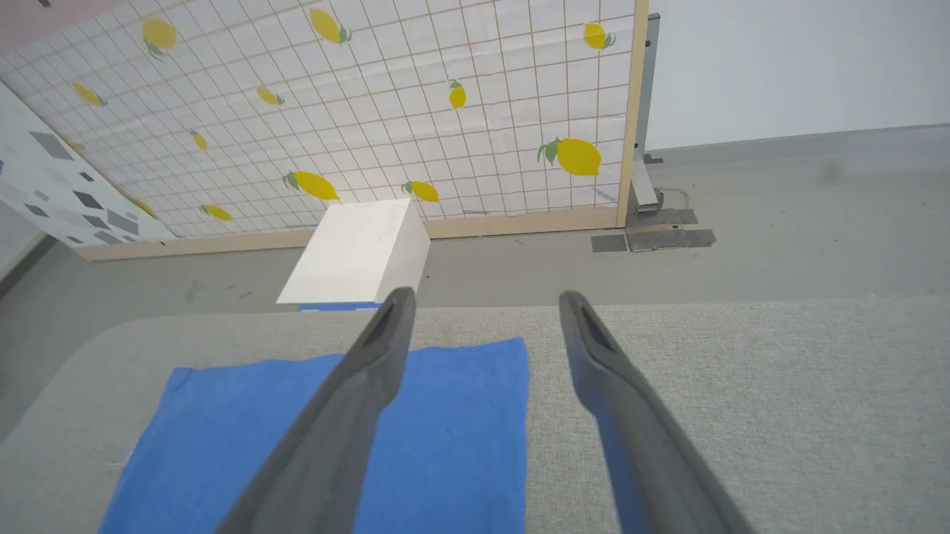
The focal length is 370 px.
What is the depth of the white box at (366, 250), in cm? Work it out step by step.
True size: about 27.8 cm
Opposite edges: (302, 253), (428, 249)
Size in pixels = sqrt((428 - 302)^2 + (253 - 249)^2) = 126 px
Depth = focal length * true size / size in pixels = 370 * 27.8 / 126 = 81.6 cm
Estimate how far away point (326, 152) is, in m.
0.756
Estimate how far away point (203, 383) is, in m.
0.339
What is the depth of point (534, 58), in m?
0.568
